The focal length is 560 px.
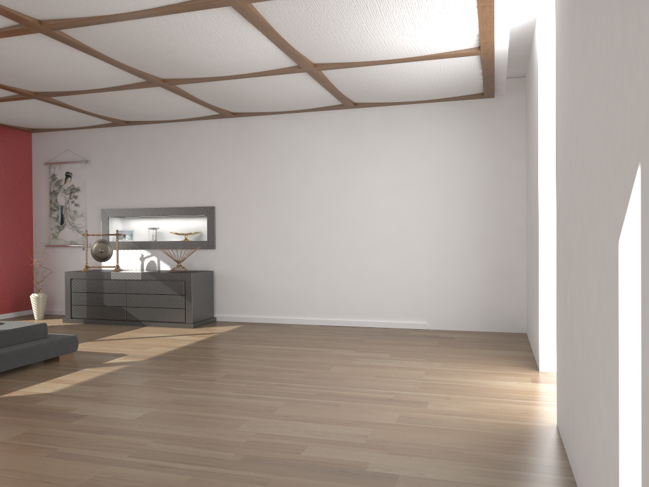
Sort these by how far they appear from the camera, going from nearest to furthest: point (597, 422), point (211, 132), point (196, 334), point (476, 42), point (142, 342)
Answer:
point (597, 422), point (476, 42), point (142, 342), point (196, 334), point (211, 132)

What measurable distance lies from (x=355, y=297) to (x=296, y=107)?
84.5 inches

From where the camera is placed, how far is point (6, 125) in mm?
6729

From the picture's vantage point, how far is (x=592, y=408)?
1.86 meters

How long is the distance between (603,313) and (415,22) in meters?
2.48

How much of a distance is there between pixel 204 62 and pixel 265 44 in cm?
57

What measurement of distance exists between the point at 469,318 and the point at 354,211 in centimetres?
168

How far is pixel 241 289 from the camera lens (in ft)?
21.7

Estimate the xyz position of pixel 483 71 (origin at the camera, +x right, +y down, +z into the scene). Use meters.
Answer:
(1.33, -1.44, 4.69)

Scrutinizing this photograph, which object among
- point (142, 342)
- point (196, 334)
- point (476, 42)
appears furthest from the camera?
point (196, 334)

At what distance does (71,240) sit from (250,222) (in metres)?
2.53

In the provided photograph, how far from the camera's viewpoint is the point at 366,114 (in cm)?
617

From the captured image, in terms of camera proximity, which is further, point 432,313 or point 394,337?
point 432,313

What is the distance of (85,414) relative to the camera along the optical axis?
3156mm

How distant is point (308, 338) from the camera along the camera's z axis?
5.51 metres

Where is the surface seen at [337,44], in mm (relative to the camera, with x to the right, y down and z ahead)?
(91, -1389, 3916)

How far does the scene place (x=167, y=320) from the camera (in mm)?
6280

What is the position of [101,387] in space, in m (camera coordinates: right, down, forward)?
(-1.49, 0.96, 3.74)

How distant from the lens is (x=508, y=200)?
18.8 ft

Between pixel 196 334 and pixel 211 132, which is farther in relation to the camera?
pixel 211 132

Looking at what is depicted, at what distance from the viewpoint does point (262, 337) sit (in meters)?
5.60

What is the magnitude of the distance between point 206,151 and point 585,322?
5.48 m

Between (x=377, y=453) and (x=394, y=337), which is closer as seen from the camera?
(x=377, y=453)
